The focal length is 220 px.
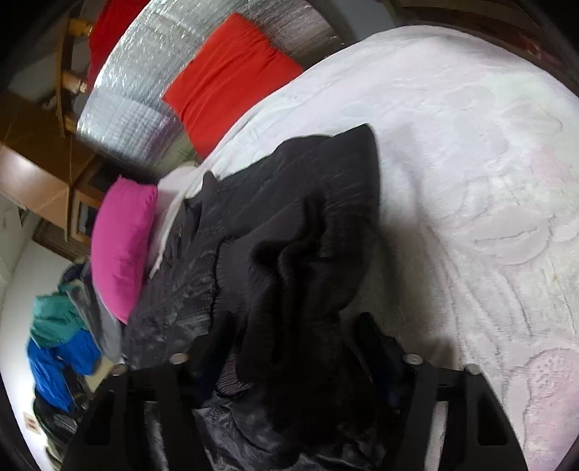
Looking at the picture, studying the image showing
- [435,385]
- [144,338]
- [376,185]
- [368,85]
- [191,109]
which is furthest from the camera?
[191,109]

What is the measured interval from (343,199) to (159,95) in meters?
0.881

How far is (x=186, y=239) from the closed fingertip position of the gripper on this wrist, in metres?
0.229

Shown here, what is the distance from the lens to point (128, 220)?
39.2 cm

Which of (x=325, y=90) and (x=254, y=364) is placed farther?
(x=325, y=90)

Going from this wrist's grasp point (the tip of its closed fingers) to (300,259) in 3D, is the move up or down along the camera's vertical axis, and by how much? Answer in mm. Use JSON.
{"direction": "up", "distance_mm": 35}

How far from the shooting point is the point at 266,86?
0.431 metres

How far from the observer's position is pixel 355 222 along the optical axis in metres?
0.099

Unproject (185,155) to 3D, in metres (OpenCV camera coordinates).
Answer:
(-0.477, -0.439, 0.828)

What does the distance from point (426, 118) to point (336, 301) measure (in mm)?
158

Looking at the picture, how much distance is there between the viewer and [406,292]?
10.7 centimetres

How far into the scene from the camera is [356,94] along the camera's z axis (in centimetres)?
19.6

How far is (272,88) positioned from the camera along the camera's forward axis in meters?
0.432

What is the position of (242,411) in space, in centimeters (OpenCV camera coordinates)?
(-2.3, 6.9, 7.9)

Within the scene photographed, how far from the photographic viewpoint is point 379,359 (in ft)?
0.260

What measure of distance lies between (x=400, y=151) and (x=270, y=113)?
28.7cm

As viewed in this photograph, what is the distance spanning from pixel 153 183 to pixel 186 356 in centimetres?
110.5

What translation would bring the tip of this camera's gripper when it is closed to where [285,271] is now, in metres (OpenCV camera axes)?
(-0.005, -0.030, -0.035)

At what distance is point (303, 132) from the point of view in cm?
23.0

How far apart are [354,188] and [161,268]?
361mm

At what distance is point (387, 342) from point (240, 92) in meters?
0.613

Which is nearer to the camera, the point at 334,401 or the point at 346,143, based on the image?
the point at 334,401

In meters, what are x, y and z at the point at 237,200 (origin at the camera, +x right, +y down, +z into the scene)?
(-0.060, -0.058, 0.227)

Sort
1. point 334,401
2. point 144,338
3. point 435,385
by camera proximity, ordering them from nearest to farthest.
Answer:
1. point 435,385
2. point 334,401
3. point 144,338

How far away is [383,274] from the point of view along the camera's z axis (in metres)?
0.119

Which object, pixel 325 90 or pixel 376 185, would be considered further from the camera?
pixel 325 90

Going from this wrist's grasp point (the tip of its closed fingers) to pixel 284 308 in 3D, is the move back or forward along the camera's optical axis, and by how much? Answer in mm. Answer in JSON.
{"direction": "back", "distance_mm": 39}
